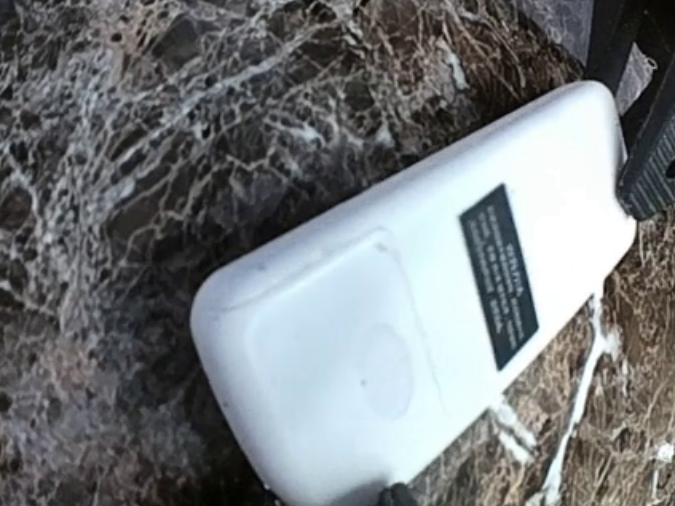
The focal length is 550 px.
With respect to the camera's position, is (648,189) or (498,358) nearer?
(498,358)

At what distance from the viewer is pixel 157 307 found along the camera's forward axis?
9.4cm

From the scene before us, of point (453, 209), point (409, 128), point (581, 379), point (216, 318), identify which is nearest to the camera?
point (216, 318)

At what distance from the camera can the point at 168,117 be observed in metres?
0.100

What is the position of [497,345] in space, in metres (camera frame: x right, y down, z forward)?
(0.034, 0.020, 0.111)

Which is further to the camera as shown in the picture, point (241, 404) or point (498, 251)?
point (498, 251)

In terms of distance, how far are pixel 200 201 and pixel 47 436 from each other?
52 mm

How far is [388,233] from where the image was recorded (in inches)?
3.68

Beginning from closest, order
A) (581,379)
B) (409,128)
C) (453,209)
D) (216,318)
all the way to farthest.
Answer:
(216,318) → (453,209) → (409,128) → (581,379)

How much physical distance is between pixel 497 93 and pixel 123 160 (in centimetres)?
11.0

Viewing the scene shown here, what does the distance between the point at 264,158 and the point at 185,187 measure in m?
0.018

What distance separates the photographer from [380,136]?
127 mm

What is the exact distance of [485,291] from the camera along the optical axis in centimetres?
10.8

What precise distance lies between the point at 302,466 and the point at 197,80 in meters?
0.076

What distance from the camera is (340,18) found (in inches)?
4.98

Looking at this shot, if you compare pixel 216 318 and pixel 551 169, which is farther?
pixel 551 169

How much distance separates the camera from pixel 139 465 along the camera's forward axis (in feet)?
0.289

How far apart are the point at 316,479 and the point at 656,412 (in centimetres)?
16.2

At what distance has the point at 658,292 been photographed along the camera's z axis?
0.637ft

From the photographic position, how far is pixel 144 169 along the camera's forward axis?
0.316 feet

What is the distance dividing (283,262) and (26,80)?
58mm

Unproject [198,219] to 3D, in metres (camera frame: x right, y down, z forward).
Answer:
(-0.026, -0.006, 0.101)

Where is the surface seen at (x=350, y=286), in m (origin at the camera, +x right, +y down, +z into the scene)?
(0.002, 0.005, 0.089)
